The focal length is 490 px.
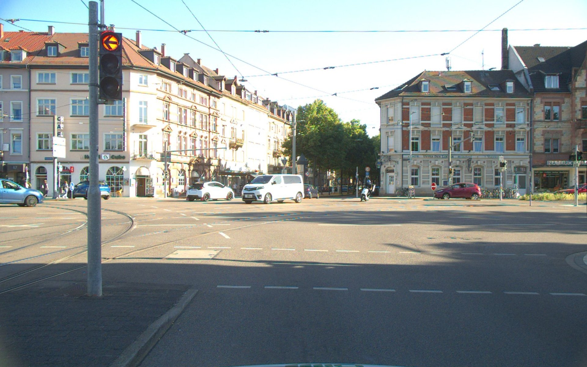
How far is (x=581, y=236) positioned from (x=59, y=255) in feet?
44.6

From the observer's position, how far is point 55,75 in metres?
57.1

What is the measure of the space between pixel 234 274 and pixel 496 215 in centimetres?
1691

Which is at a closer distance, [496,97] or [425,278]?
[425,278]

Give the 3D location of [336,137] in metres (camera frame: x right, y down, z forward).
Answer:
(5.45, -5.76, 69.76)

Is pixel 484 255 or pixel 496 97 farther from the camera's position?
pixel 496 97

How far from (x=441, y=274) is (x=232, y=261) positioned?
3671 millimetres

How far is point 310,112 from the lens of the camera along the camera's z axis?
6887cm

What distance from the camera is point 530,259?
9981 mm

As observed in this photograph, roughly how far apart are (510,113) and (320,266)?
2202 inches

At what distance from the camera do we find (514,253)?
429 inches

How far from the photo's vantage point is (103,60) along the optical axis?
605 cm

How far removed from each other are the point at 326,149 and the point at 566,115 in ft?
98.4

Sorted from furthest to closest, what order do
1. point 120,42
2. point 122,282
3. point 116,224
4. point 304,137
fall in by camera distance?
point 304,137
point 116,224
point 122,282
point 120,42

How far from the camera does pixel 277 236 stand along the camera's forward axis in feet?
42.6

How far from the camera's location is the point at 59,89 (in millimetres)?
57056

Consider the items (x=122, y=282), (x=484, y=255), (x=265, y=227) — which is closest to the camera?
(x=122, y=282)

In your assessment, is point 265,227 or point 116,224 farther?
point 116,224

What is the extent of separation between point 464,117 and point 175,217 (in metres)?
46.4

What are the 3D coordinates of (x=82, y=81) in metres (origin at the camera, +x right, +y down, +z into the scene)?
(-25.28, -11.03, 57.66)

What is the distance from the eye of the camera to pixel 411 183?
58.1 m

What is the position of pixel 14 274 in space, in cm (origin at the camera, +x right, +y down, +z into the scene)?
(-438, 138, 760)

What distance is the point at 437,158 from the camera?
57895 millimetres
